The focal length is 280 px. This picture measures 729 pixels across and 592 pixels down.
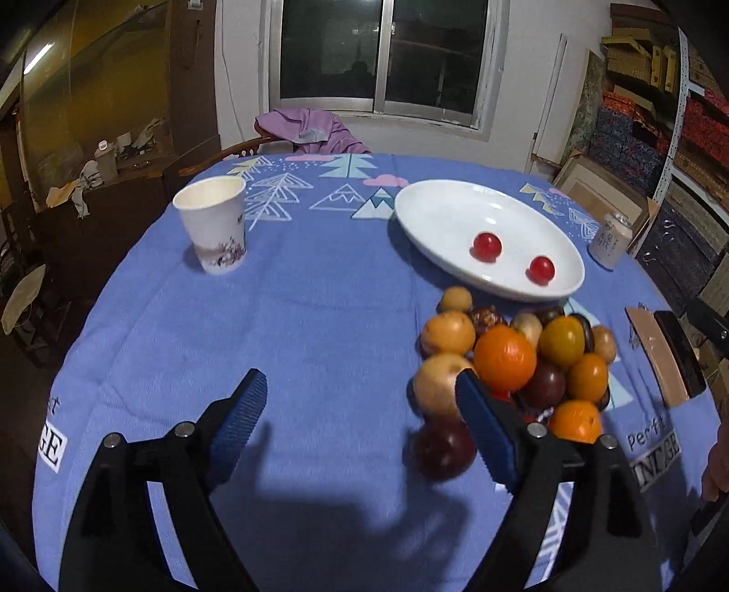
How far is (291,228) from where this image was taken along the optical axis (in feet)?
1.07

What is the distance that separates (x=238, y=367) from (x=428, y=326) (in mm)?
143

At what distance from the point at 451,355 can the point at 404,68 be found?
1480mm

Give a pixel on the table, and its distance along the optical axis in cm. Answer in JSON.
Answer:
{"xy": [296, 328], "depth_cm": 22.0}

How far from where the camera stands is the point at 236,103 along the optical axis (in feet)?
3.30

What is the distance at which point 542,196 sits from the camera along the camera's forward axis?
19.49 inches

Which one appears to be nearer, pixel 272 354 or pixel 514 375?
pixel 514 375

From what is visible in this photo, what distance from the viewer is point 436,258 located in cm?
25.1

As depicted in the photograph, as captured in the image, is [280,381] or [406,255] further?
[406,255]

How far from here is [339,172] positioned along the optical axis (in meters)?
0.46

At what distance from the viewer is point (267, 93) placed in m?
1.06

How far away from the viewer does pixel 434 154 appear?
4.148 ft

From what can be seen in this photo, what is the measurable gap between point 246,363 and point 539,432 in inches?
7.42

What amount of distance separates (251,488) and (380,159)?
56.0 centimetres

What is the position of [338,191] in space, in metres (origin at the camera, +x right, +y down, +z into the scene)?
(-0.033, -0.169, 0.411)

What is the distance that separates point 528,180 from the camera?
0.56m

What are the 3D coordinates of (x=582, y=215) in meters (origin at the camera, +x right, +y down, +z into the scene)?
(0.503, -0.191, 0.462)

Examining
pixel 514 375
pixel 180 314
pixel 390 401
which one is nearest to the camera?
pixel 514 375
